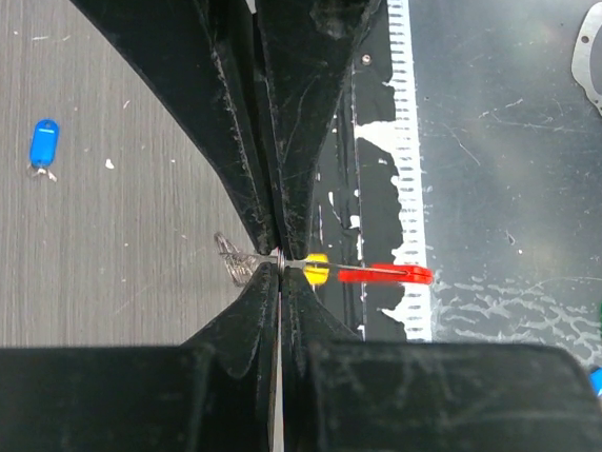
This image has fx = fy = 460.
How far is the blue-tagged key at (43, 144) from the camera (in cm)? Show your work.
Physical span ≈ 5.0 cm
Endpoints: (39, 167), (49, 119)
Span in pixels = √((49 - 39)² + (167 - 119)²) = 49 px
Distance = focal length × physical span / span in pixels = 460 × 5.0 / 49 = 46.9 cm
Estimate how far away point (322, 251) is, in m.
0.461
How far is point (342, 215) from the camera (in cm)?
46.7
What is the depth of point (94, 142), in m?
0.457
